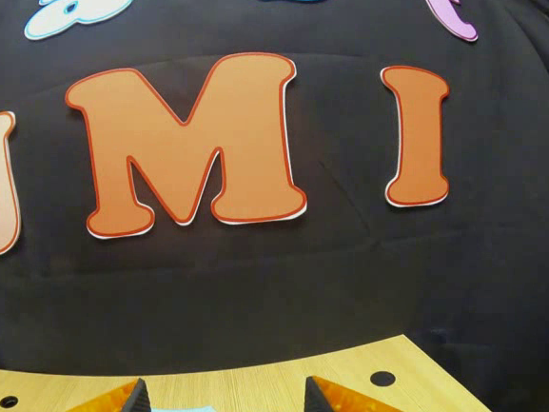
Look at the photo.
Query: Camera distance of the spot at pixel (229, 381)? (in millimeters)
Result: roughly 524 millimeters
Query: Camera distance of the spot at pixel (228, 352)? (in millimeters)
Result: roughly 547 millimeters
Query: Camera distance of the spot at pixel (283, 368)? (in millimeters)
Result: roughly 565 millimeters
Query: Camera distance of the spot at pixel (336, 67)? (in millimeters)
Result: roughly 482 millimeters
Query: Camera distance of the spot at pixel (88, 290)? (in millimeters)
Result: roughly 451 millimeters
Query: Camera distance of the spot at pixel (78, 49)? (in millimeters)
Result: roughly 376 millimeters
